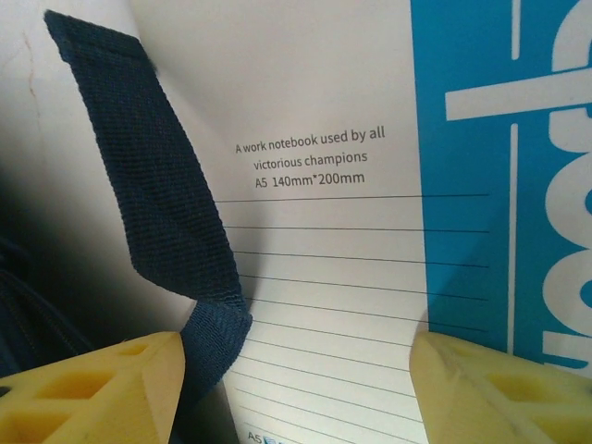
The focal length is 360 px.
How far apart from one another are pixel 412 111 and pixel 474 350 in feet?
0.177

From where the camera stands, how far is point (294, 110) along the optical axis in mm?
88

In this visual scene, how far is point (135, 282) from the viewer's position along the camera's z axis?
0.480 ft

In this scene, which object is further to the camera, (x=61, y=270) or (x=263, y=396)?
(x=61, y=270)

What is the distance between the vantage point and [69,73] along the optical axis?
0.129m

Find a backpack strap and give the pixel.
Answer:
[177,232]

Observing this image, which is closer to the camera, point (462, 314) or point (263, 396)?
point (462, 314)

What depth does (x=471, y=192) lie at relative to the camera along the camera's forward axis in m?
0.074

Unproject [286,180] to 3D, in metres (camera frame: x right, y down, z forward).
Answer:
(-0.002, -0.010, 0.095)

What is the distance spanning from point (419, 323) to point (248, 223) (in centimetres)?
5.3

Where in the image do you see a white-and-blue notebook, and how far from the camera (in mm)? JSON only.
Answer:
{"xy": [370, 232], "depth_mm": 88}

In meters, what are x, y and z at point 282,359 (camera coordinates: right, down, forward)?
(-0.003, 0.045, 0.117)

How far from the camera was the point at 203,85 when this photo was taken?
3.91 inches

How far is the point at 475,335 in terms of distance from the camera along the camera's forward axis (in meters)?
0.083

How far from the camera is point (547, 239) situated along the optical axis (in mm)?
70

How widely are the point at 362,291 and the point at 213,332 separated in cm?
5.1

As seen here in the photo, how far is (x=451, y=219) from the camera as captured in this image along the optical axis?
0.078 meters

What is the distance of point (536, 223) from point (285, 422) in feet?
0.339

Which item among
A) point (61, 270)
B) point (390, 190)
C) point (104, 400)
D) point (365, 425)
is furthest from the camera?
point (61, 270)
